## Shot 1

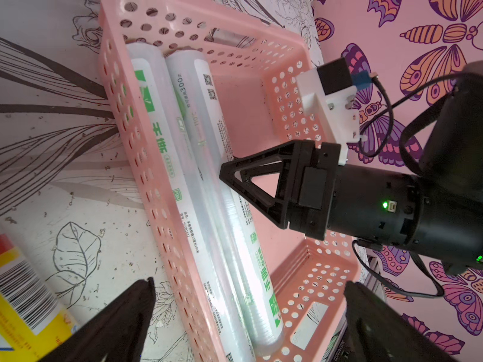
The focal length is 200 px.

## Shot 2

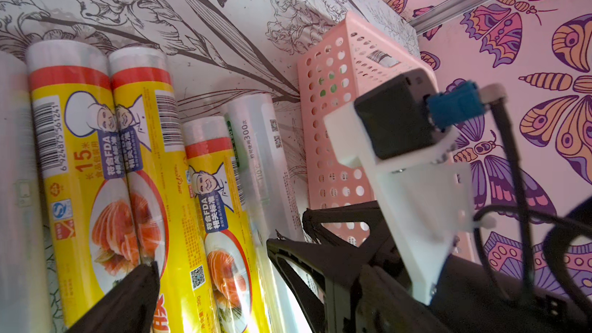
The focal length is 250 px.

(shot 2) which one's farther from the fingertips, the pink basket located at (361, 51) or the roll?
pink basket

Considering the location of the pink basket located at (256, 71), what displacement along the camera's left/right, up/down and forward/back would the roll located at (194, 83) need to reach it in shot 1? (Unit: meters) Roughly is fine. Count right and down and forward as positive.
[0.06, -0.07, 0.11]

